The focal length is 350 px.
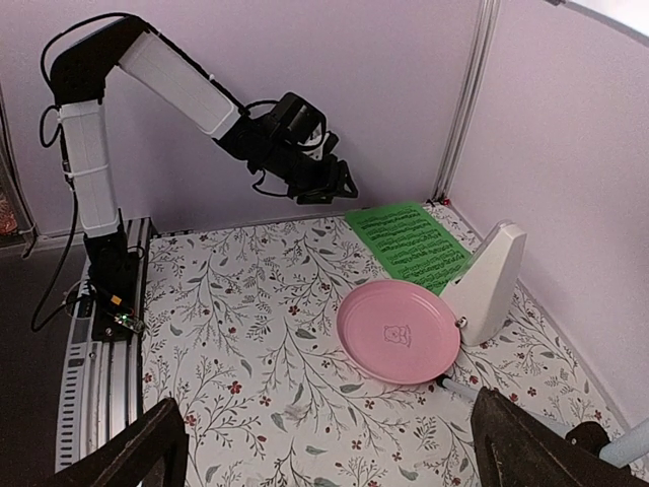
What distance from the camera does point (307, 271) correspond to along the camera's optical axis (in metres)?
0.62

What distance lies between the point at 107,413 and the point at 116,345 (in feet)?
0.38

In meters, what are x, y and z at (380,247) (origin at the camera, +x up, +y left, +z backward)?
(-0.011, -0.110, -0.695)

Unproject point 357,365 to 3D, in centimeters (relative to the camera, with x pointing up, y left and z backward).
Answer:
(-17.0, -4.2, -45.2)

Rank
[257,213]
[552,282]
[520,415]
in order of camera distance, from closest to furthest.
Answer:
1. [520,415]
2. [552,282]
3. [257,213]

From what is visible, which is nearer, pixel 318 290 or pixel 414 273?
pixel 318 290

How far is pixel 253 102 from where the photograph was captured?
24.30 inches

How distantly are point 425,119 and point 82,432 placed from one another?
886 millimetres

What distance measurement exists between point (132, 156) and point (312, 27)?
0.43 metres

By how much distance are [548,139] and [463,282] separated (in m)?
0.34

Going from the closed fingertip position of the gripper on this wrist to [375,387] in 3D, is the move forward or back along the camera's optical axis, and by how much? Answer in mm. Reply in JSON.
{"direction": "forward", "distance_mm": 362}

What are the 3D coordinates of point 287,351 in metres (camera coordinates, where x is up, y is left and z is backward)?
(-0.161, 0.057, -0.489)

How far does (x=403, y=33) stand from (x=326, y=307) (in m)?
0.55

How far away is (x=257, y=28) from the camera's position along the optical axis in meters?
0.53

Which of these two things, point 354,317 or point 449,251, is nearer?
point 354,317

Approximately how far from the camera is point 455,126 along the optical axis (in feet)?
2.56

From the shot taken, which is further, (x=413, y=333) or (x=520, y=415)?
(x=413, y=333)

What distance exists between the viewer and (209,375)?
0.44 meters

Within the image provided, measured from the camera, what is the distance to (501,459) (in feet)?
0.25

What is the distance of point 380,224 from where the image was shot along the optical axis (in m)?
0.75

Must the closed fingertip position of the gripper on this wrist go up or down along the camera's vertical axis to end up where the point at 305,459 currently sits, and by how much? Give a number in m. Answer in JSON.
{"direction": "down", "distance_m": 0.214}

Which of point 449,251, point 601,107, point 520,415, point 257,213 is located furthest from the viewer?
point 257,213

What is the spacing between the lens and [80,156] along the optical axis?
35.1cm

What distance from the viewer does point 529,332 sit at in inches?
21.49

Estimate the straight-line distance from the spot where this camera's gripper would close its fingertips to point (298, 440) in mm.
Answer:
354

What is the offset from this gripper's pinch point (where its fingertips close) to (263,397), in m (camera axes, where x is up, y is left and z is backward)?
(-0.156, 0.086, -0.334)

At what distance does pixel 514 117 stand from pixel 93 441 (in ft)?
3.01
